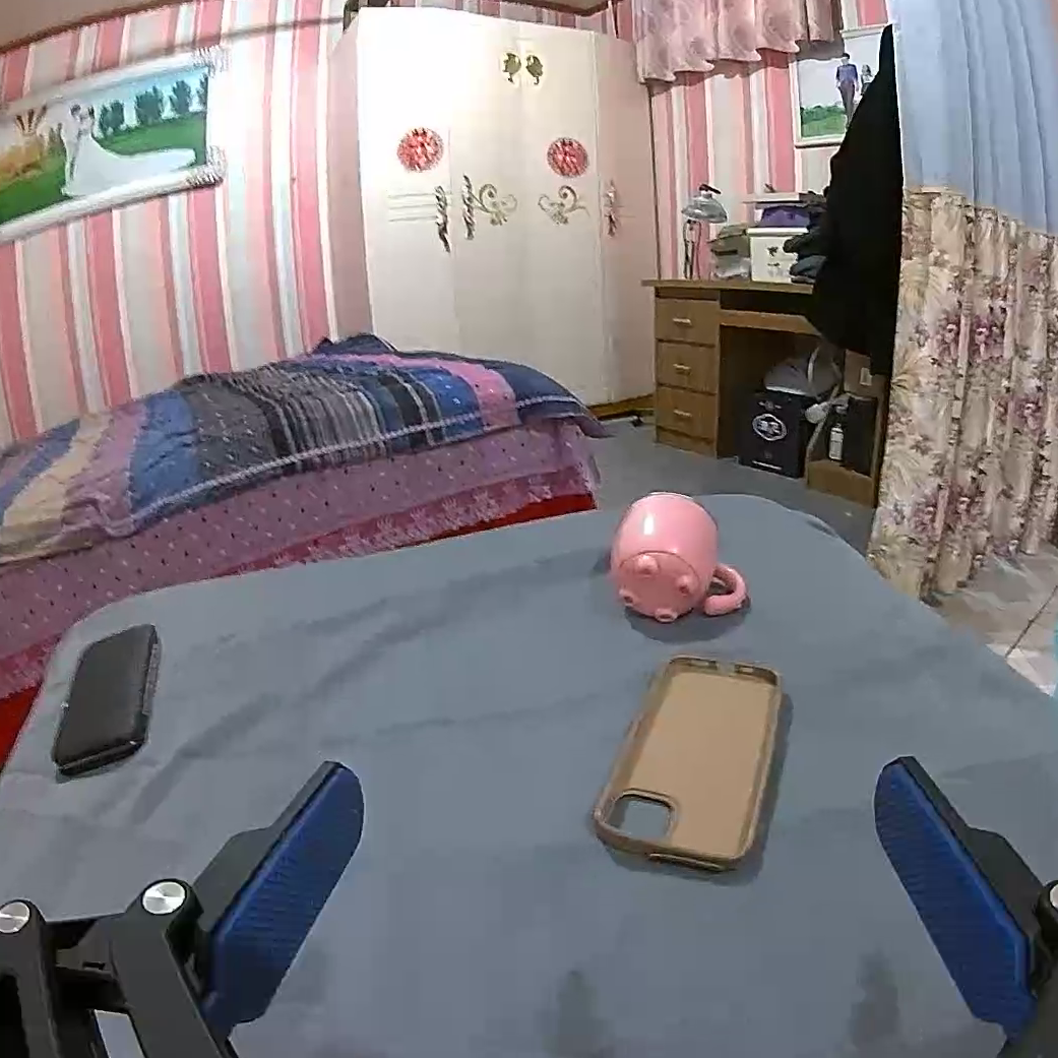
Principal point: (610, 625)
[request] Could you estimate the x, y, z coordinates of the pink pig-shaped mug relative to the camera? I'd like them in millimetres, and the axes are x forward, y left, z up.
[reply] (427, -36, 21)
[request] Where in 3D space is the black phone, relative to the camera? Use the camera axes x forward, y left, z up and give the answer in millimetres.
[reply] (340, 366, -77)
